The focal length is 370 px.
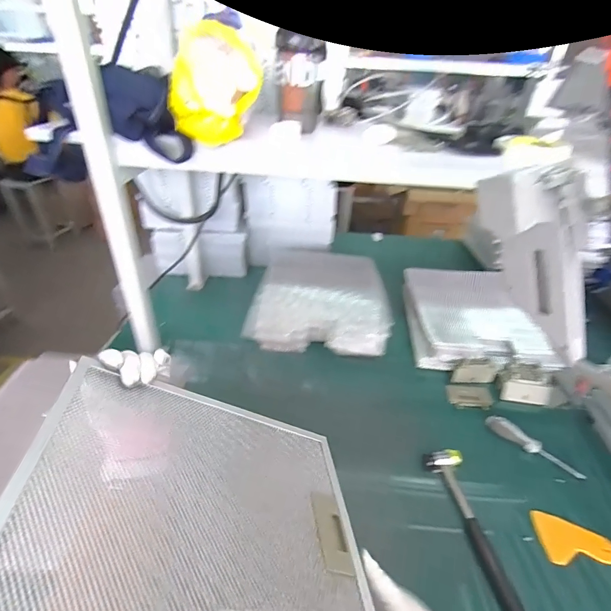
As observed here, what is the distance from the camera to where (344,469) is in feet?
3.688

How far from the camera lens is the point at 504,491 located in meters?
0.901

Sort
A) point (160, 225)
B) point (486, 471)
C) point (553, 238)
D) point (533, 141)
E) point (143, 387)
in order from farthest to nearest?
1. point (160, 225)
2. point (486, 471)
3. point (533, 141)
4. point (143, 387)
5. point (553, 238)

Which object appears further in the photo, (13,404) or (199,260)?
(199,260)

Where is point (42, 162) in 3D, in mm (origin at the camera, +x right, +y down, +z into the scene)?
(-403, -219, 560)

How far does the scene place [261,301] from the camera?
819mm

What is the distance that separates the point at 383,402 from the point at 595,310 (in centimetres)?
68.0

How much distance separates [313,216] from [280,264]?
7.88 inches

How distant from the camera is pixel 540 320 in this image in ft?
1.167

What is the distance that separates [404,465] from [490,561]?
0.584 metres

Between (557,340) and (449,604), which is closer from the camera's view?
(557,340)

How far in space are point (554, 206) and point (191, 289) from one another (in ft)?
2.998

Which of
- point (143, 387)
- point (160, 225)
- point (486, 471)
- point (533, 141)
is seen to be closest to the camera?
point (143, 387)

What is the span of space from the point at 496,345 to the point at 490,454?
1.099 ft

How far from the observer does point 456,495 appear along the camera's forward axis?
0.569 metres

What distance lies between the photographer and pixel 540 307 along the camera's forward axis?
1.165 ft

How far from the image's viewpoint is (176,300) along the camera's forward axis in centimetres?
103.2

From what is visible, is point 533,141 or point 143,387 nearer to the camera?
point 143,387

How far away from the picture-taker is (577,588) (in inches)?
27.77

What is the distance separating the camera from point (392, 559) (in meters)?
1.033

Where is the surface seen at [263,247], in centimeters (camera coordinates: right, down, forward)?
(-12.4, -17.5, 109.3)

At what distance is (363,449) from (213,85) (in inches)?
39.89

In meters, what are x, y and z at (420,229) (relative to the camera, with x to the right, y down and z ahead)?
(0.821, -0.547, 2.618)
